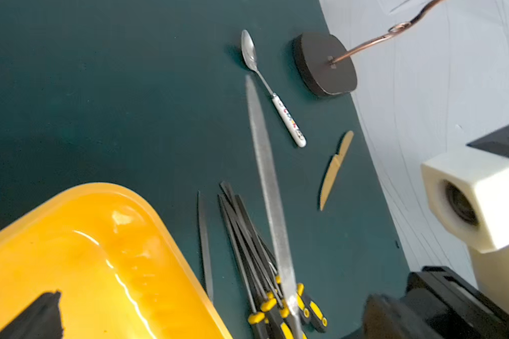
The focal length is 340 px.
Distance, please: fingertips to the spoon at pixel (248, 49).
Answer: approximately 406 mm
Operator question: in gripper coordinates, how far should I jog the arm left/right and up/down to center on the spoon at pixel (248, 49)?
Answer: right: 40 mm, then down: 38 mm
